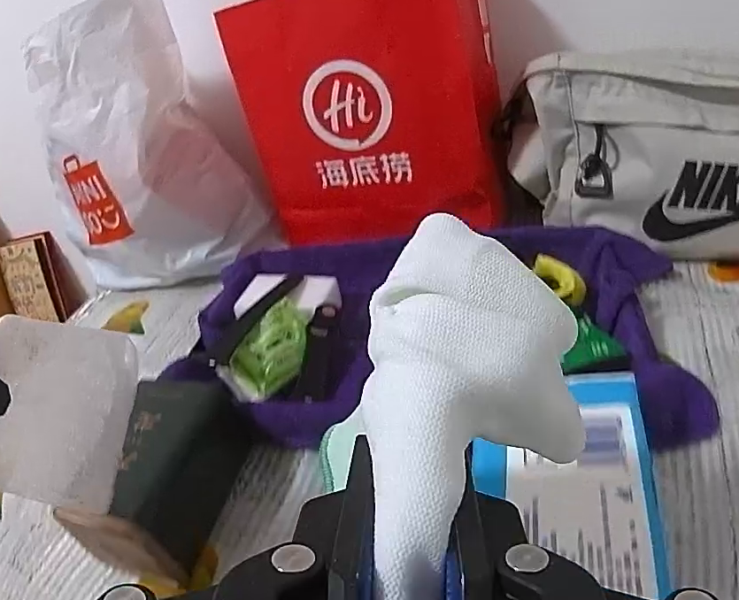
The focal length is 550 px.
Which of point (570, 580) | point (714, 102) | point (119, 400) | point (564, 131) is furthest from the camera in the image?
point (564, 131)

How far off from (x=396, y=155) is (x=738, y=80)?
1.039ft

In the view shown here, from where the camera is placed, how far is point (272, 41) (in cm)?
45.3

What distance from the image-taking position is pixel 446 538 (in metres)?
0.09

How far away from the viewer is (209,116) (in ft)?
2.13

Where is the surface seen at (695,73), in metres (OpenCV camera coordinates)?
(0.270, -0.194, 0.371)

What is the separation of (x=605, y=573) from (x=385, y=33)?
0.42m

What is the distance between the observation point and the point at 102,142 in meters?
0.47

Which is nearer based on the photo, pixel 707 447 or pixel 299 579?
pixel 299 579

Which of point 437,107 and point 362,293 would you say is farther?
point 362,293

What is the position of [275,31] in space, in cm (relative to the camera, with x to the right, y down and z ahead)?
(-8.8, -24.3, 44.8)

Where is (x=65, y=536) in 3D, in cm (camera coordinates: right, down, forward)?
(-22.8, 17.1, 32.9)

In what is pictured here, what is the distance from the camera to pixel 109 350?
0.25 meters

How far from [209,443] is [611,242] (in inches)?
13.36

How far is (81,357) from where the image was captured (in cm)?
24.0

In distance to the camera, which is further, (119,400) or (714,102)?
(714,102)

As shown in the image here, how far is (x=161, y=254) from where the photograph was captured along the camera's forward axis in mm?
551

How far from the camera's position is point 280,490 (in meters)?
0.34

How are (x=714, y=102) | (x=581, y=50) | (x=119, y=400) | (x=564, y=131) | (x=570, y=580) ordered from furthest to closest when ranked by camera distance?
(x=581, y=50)
(x=564, y=131)
(x=714, y=102)
(x=119, y=400)
(x=570, y=580)

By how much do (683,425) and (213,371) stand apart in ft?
1.11

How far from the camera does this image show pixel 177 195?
0.52 metres

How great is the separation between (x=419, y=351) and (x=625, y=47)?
20.45 inches

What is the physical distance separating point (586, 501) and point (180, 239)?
1.523 ft
